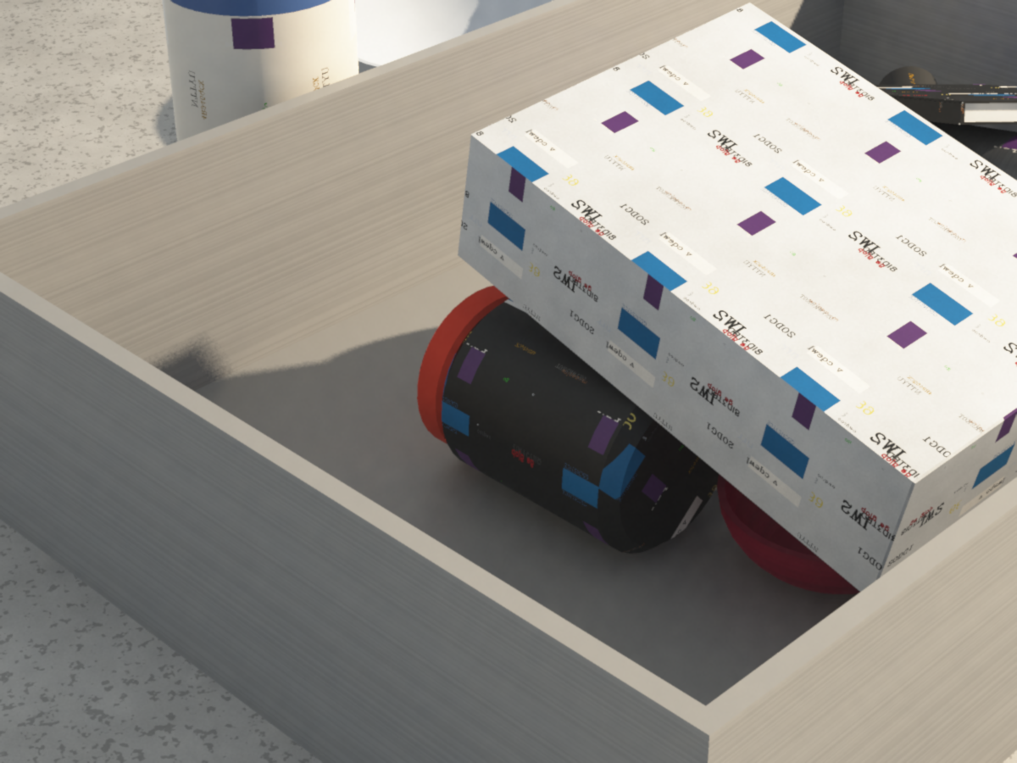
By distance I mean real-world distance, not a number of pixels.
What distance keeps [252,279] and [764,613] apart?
287 mm

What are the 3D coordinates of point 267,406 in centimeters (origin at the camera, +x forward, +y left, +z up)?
(86.7, 10.8, -1.1)

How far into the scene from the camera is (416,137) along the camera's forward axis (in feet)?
3.020

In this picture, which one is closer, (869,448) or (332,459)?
(869,448)

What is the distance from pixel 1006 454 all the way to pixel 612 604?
0.162 m

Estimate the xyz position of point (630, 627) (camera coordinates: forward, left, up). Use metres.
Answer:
(0.734, -0.046, -0.093)

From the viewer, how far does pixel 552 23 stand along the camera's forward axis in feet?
3.147

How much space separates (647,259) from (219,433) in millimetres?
165

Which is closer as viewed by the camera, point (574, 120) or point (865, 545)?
point (865, 545)

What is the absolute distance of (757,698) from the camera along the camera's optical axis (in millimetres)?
525

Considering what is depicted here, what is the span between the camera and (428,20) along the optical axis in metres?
1.167

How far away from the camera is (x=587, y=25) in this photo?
3.211 ft

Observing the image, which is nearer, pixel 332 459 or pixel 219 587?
pixel 219 587

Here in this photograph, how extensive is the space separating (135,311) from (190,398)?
192 millimetres

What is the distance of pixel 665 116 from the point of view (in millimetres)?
751

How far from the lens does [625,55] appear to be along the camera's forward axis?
3.312 feet

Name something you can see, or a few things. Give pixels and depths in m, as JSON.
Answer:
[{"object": "box", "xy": [771, 278], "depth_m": 0.691}]

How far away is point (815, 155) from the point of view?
744mm
